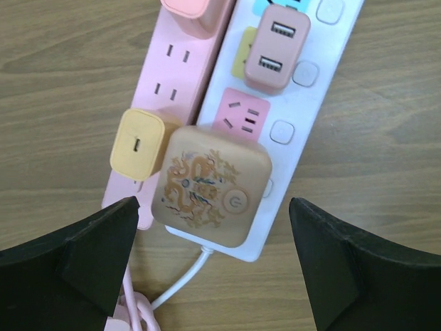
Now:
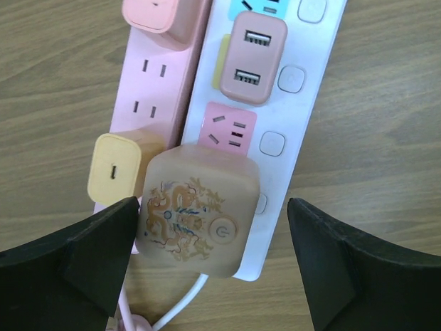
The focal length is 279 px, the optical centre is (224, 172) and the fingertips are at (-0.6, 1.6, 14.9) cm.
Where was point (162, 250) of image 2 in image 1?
[177, 216]
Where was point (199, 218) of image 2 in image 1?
[215, 188]
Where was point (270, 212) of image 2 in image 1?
[274, 197]
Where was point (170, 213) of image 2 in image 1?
[188, 182]
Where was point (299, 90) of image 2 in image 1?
[312, 84]
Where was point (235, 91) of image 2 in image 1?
[258, 76]
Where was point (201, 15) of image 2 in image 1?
[226, 8]
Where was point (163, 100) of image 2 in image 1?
[184, 84]
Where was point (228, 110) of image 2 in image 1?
[244, 97]
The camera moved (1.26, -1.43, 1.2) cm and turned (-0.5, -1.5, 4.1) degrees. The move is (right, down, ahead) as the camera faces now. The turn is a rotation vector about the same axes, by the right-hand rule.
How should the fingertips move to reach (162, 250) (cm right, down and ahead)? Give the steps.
Same point in image 1: (177, 216)
Lens distortion: small
Without the rotation = (177, 216) rotated by (0.5, 1.5, -4.1) degrees = (188, 216)
Shift in y = 216 − 250 = -34 px
Pixels from centre = 216 − 172 = 44 px
Depth = (focal length × move down − pixels from centre × move ahead) / shift = (279 × (-1.43) − 44 × 1.2) / (-34) = (-398.97 − 52.8) / (-34) = -451.77 / (-34) = 13.3 cm
Right of the camera = (x − centre x) × depth / focal length = (162 − 224) × 13.3 / 279 = -3.0 cm
Down from the camera = (y − centre y) × depth / focal length = (250 − 172) × 13.3 / 279 = 3.7 cm
Offset = (right, down, depth) − fingertips = (-3.0, 3.7, 13.3) − (-0.6, 1.6, 14.9) = (-2.4, 2.1, -1.6) cm
Would the fingertips close on that exact spot? maybe
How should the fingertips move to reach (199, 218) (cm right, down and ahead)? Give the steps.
Same point in image 1: (215, 188)
Lens distortion: small
Without the rotation = (215, 188) rotated by (0.5, 1.5, -4.1) degrees = (223, 186)
Shift in y = 186 − 218 = -32 px
Pixels from centre = 186 − 172 = 14 px
Depth = (focal length × move down − pixels from centre × move ahead) / shift = (279 × (-1.43) − 14 × 1.2) / (-32) = (-398.97 − 16.8) / (-32) = -415.77 / (-32) = 13.0 cm
Right of the camera = (x − centre x) × depth / focal length = (199 − 224) × 13.0 / 279 = -1.2 cm
Down from the camera = (y − centre y) × depth / focal length = (218 − 172) × 13.0 / 279 = 2.1 cm
Offset = (right, down, depth) − fingertips = (-1.2, 2.1, 13.0) − (-0.6, 1.6, 14.9) = (-0.6, 0.5, -1.9) cm
Would the fingertips close on that exact spot? maybe
